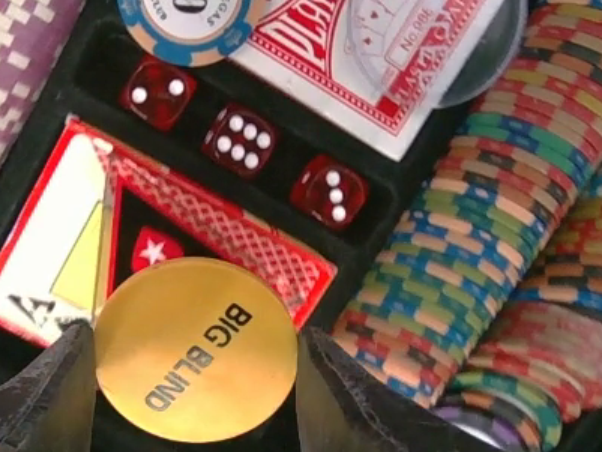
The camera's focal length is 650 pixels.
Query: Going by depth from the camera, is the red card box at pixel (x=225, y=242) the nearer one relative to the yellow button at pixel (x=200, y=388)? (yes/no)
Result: No
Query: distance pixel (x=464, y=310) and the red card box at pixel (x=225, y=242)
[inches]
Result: Approximately 3 in
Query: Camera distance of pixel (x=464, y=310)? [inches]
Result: Approximately 8 in
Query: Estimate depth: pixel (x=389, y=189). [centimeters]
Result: Approximately 20 cm
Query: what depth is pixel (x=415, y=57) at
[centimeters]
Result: Approximately 19 cm
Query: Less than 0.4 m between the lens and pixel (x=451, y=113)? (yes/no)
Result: Yes
